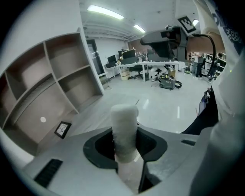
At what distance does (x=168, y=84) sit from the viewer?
1370 millimetres

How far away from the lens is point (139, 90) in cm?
179.1

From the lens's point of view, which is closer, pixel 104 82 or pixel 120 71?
pixel 120 71

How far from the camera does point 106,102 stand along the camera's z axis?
39.9cm

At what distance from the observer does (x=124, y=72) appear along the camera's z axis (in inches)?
108.54

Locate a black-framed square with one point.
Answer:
(62, 129)

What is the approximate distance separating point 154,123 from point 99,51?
4246 millimetres

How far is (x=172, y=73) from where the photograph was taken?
1.325 m

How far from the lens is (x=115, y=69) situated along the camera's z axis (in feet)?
13.209

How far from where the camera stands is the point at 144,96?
1518 mm

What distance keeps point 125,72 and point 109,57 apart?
132.4 centimetres

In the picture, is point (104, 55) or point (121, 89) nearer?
point (121, 89)

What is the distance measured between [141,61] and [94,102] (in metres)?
2.237

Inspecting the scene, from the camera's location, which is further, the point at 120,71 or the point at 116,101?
the point at 120,71

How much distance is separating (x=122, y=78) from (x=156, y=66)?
5.956 ft

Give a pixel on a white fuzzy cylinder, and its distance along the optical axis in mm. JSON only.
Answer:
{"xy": [124, 128], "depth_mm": 77}

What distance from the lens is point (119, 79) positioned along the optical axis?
332.7 centimetres

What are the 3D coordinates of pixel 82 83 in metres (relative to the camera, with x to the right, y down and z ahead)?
(-0.368, -0.130, 0.454)

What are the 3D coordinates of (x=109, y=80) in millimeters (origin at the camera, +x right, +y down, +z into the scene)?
(-831, -1064, 3578)
